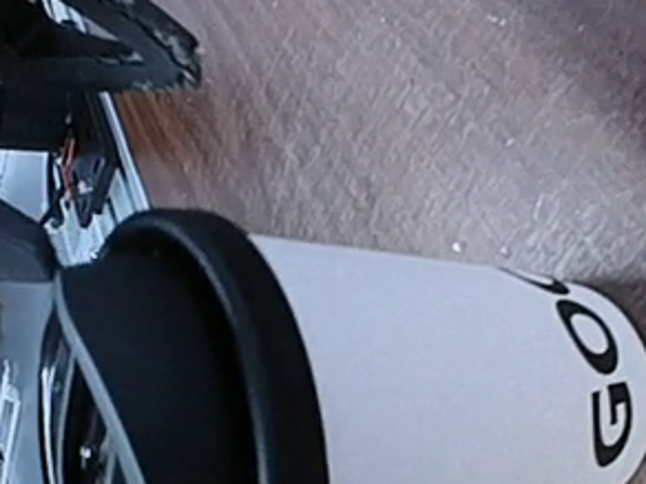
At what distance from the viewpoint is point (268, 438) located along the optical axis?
0.091 meters

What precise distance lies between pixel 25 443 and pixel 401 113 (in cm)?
58.3

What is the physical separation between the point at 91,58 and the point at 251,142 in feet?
0.558

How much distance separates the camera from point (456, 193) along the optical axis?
0.227 metres

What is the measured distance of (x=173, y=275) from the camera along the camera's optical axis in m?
0.107

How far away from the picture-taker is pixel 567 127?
7.58 inches

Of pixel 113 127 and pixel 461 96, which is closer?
pixel 461 96

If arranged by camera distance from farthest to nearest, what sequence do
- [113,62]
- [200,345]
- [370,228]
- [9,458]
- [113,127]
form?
1. [9,458]
2. [113,127]
3. [370,228]
4. [113,62]
5. [200,345]

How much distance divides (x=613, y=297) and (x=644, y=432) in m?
0.035

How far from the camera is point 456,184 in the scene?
0.744 feet

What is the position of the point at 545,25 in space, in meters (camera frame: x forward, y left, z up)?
(0.199, -0.062, 0.061)

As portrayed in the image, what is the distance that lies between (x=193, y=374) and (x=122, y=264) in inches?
0.88

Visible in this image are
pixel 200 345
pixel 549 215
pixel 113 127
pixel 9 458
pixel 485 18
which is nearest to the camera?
pixel 200 345

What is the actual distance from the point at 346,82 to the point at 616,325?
147mm

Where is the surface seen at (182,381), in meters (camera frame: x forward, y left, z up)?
(0.095, 0.018, -0.018)

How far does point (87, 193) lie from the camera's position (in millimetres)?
496

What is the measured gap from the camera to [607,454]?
0.146 metres

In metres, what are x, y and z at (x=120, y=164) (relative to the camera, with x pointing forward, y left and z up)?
(0.475, 0.131, 0.051)

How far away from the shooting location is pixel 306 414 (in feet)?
0.312

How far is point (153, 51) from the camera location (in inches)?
5.94

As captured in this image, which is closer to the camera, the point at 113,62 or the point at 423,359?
the point at 423,359

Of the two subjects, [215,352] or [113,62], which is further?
[113,62]
